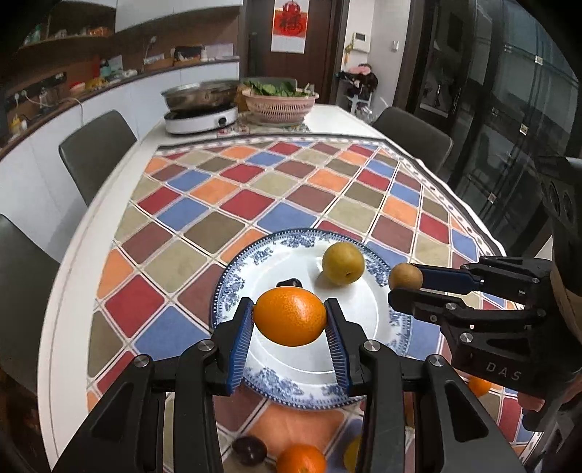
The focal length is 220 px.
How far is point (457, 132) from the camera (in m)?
1.047
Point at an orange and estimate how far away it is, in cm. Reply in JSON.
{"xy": [290, 316], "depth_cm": 9.7}
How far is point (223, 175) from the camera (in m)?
0.411
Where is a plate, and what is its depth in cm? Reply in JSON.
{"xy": [295, 376], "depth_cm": 17.9}
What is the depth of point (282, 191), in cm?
38.2
